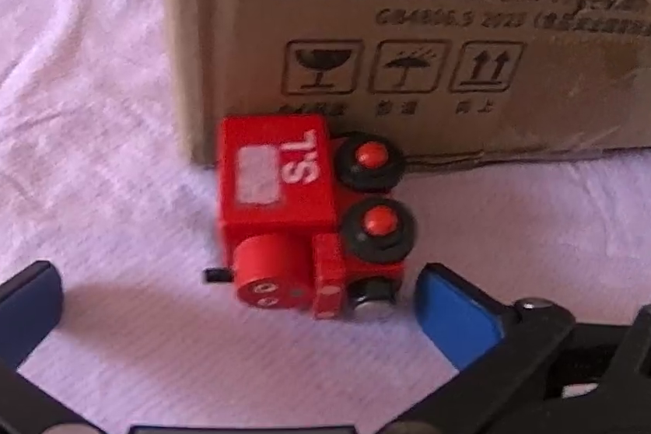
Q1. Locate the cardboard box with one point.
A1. column 482, row 68

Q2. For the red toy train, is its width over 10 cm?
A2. No

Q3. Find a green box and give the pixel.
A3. I'd need a view that shows the green box, and this one doesn't.

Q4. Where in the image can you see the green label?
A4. This photo doesn't show any green label.

